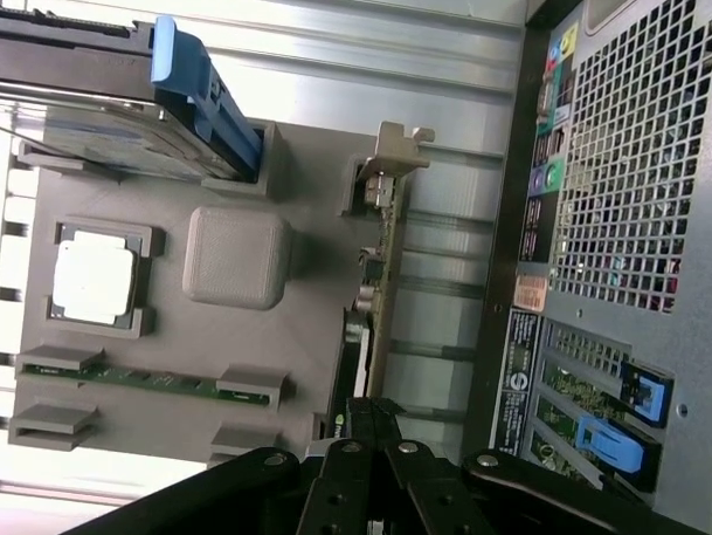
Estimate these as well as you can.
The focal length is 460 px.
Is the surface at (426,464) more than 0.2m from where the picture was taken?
No.
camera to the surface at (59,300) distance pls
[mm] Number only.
252
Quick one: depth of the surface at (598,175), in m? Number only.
0.202
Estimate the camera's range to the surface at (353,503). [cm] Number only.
7.8
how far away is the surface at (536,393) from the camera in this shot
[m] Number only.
0.268
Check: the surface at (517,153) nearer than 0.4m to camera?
Yes.
